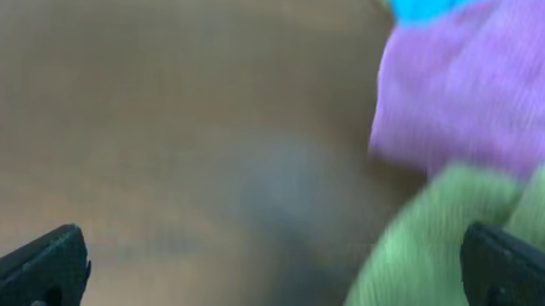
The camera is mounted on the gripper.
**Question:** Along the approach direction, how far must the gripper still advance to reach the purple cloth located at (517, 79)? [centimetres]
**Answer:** 12.6 centimetres or so.

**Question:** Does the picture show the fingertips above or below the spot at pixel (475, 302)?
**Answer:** In the picture, the fingertips are above the spot at pixel (475, 302).

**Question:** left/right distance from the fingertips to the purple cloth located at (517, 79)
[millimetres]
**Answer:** 134 millimetres right, approximately.

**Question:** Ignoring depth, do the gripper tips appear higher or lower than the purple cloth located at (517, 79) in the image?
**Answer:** In the image, the gripper tips appear lower than the purple cloth located at (517, 79).

